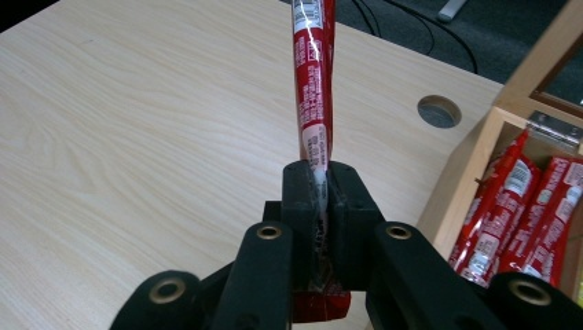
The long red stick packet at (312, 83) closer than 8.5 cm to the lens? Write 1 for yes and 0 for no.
0
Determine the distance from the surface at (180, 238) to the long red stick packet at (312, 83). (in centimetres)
Approx. 21.0 cm
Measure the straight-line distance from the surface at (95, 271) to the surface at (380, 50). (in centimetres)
Approx. 39.9 cm
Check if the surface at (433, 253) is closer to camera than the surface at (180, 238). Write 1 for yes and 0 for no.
1
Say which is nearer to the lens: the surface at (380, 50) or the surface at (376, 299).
The surface at (376, 299)
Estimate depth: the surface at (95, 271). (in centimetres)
Approx. 25.0 cm
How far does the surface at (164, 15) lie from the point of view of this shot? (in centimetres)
Approx. 42.6 cm
